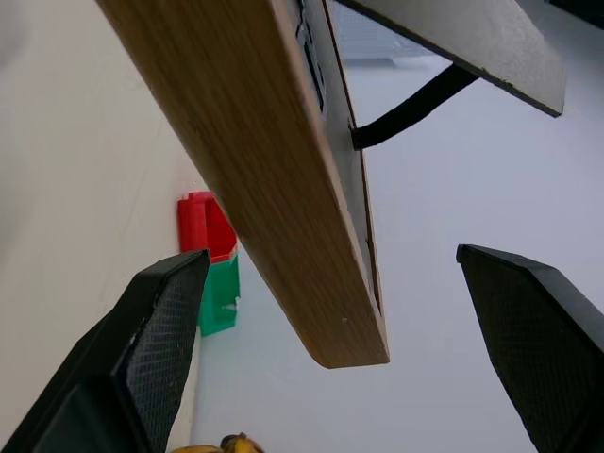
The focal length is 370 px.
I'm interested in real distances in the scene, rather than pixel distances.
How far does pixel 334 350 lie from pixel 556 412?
7.1 cm

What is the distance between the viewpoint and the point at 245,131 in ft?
0.247

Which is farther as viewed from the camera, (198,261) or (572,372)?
(198,261)

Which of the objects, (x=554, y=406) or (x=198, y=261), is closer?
(x=554, y=406)

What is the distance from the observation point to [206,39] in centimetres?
6.4

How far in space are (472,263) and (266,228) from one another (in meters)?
0.054

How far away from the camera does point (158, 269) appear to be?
81mm

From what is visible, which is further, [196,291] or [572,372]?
[196,291]

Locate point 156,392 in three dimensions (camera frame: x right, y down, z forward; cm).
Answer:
(-2.5, 2.9, 6.5)

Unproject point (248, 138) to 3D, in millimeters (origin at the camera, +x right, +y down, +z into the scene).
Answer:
(-10, -18, 76)

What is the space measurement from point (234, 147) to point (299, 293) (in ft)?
0.159

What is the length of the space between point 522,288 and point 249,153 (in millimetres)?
63

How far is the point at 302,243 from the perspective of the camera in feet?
0.311

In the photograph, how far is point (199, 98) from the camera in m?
0.071

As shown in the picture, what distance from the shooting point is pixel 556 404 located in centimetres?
6.5

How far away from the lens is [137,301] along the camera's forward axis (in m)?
0.068

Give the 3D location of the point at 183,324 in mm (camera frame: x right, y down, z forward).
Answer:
(-25, 21, 80)

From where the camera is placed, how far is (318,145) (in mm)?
78

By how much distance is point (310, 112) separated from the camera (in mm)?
74

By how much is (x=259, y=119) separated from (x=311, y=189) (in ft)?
0.064

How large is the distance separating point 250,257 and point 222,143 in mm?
34
